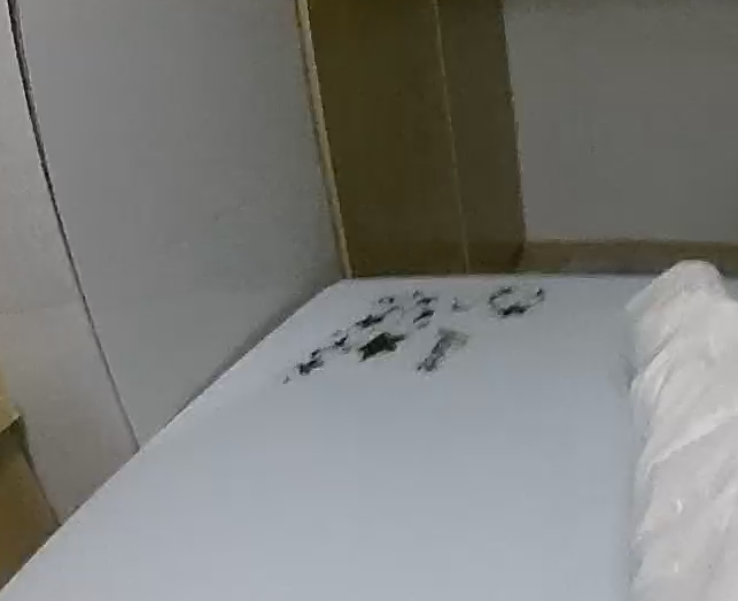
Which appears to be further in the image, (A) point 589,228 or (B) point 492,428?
(A) point 589,228

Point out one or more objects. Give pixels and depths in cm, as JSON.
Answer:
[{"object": "pale table", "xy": [371, 564], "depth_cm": 43.3}]

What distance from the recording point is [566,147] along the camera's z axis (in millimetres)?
1947

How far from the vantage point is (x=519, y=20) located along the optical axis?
73.93 inches

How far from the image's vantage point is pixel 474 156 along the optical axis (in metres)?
1.645

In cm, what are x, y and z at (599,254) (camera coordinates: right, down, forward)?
(63.5, -14.2, 189.3)

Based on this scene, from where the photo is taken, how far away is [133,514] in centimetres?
56.3

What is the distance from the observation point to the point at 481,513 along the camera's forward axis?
1.480 feet

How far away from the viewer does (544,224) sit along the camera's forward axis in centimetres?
206.2

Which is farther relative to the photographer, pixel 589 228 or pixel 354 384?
pixel 589 228

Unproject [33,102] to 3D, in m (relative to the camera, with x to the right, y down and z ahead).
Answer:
(-0.308, -0.191, 0.569)

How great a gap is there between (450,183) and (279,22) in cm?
67.3

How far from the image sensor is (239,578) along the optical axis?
0.452m

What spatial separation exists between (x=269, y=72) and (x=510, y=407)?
0.580 meters

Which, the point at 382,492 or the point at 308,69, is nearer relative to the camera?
the point at 382,492

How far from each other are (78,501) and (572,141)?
1639mm

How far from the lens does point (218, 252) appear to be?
81.9 centimetres

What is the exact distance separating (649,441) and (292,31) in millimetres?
784
